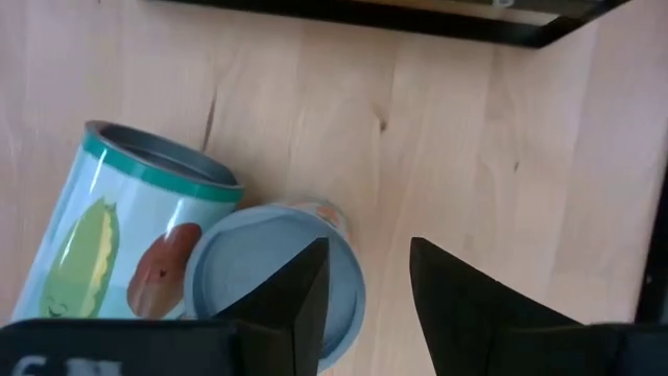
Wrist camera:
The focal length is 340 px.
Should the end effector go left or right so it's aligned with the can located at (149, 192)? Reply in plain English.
Relative to the end effector, the can located at (149, 192) falls on the left.
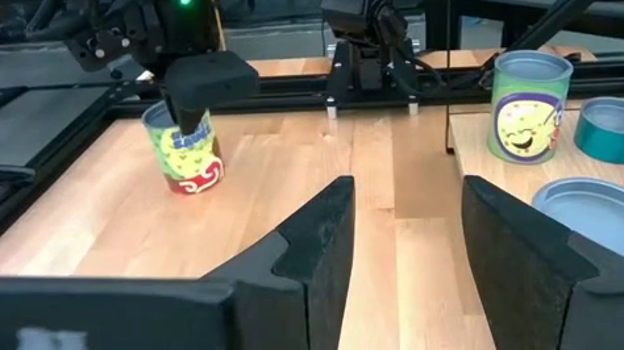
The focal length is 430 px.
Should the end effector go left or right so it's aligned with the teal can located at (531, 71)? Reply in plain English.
Relative to the end effector, the teal can located at (531, 71) falls on the right.
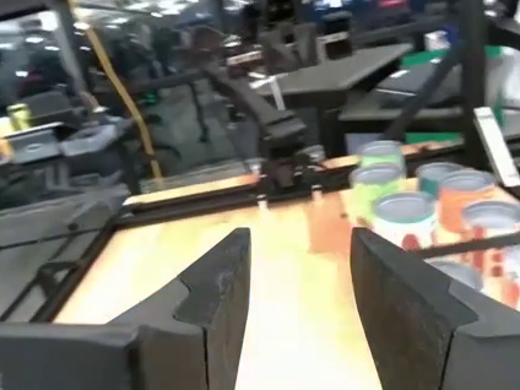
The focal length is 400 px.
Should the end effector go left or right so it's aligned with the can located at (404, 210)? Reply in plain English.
Relative to the end effector, the can located at (404, 210) falls on the right.
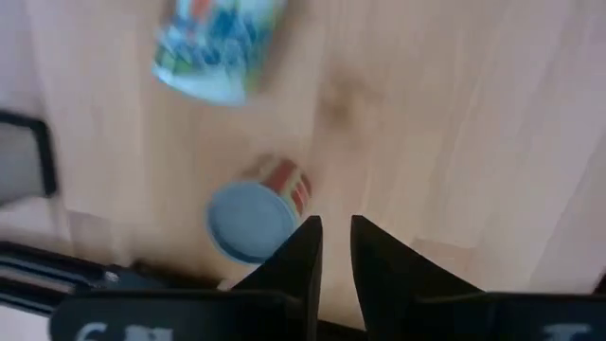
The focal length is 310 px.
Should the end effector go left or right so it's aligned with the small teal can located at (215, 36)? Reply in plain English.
Relative to the end effector, the small teal can located at (215, 36) falls on the left.
